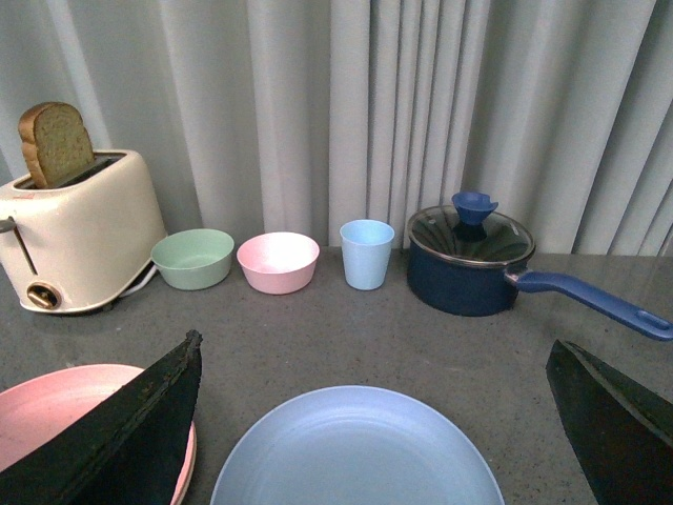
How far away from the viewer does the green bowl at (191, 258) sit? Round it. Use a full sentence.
Seen from the camera, the green bowl at (191, 258) lies at a depth of 65 centimetres.
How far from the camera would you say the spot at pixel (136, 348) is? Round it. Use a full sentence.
The distance between the lens and the spot at pixel (136, 348) is 49 centimetres.
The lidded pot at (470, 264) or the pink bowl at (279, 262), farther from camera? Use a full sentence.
Checking the lidded pot at (470, 264) against the pink bowl at (279, 262), the farther from the camera turns out to be the pink bowl.
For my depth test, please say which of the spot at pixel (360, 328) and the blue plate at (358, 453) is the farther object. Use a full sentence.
From the camera's viewpoint, the farther of the spot at pixel (360, 328) and the blue plate at (358, 453) is the spot at pixel (360, 328).
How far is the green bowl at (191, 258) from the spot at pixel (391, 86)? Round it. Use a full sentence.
The real-world distance between the green bowl at (191, 258) and the spot at pixel (391, 86) is approximately 39 centimetres.
